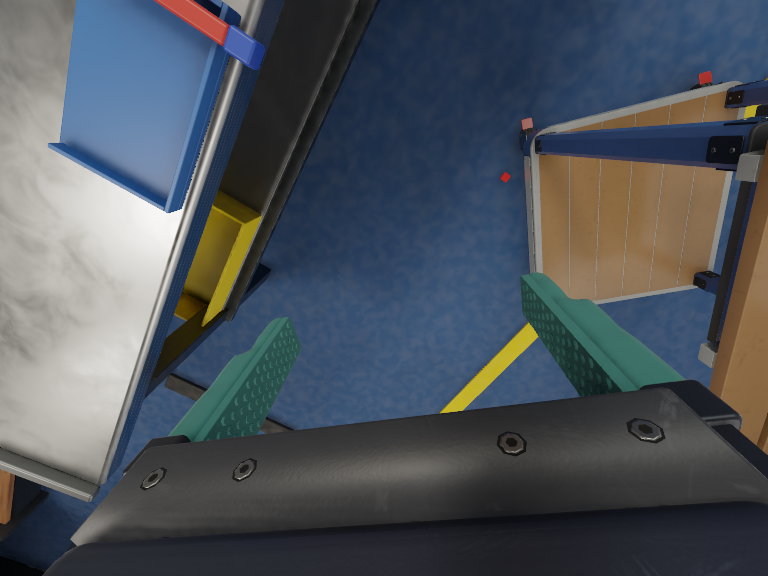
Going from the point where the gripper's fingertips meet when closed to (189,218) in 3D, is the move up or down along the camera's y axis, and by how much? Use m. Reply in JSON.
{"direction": "up", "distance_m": 0.094}

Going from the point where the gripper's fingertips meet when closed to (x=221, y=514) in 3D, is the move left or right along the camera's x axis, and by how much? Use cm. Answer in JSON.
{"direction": "left", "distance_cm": 3.7}

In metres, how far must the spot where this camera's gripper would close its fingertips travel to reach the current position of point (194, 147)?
0.299

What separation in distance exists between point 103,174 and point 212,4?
0.196 metres

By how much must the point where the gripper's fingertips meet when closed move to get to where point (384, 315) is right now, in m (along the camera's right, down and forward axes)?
(-0.007, 0.108, 1.223)

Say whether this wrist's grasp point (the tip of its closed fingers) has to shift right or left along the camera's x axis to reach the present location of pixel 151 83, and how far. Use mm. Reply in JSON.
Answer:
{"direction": "left", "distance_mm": 230}

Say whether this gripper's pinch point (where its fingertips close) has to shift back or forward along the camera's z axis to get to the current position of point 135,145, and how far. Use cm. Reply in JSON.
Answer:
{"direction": "forward", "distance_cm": 16.8}

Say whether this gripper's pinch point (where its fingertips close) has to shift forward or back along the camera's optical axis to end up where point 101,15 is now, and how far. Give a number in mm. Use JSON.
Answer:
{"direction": "forward", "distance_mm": 124}

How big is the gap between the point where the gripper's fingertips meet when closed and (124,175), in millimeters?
366

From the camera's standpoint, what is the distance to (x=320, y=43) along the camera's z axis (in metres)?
0.673

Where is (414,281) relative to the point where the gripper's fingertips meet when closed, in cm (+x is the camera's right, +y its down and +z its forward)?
(11.8, -4.0, 114.5)

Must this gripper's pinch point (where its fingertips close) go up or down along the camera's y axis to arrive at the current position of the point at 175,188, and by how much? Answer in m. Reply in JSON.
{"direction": "up", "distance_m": 0.115}

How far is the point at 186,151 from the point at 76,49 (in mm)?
127

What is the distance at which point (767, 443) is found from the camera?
1.493ft

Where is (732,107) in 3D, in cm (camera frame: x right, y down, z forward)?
(93.2, -48.3, 83.3)

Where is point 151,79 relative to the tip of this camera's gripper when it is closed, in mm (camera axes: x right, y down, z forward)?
(-229, -210, 142)

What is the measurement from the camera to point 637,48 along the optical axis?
93.0 centimetres

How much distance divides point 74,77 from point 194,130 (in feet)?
0.409

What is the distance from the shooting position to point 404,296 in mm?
1329

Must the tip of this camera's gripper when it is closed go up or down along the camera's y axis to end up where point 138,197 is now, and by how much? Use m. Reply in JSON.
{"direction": "up", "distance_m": 0.108}
